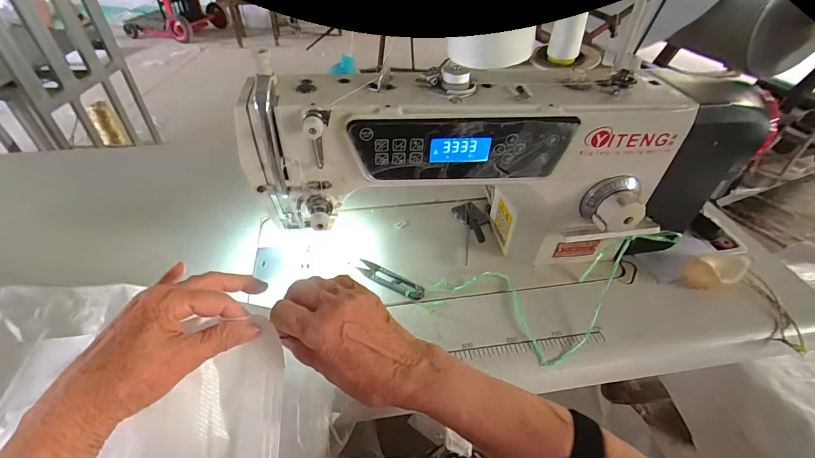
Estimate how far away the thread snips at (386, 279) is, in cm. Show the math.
Edges: (357, 266), (421, 298)
Physical span ≈ 8.8 cm
Span in pixels = √((421 − 357)² + (298 − 266)²) = 72 px
Focal length ≈ 370 px
Distance = focal length × physical span / span in pixels = 370 × 8.8 / 72 = 45.2 cm
